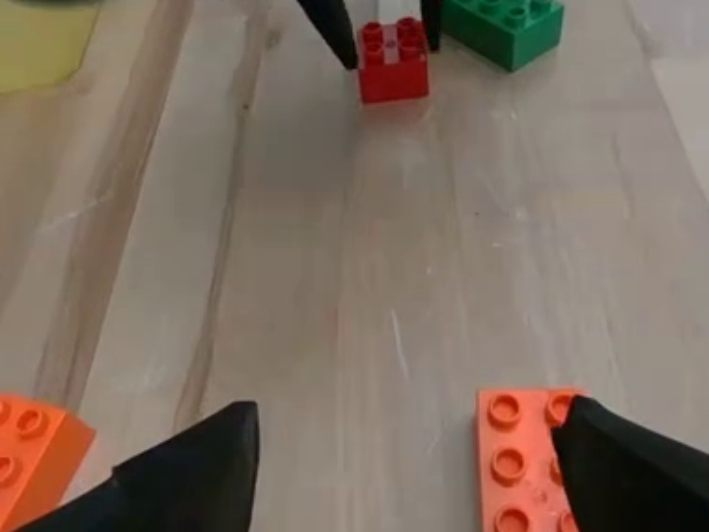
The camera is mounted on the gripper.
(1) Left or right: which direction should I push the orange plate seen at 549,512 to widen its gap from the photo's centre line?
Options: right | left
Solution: right
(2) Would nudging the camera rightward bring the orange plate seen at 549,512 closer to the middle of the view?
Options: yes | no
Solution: yes
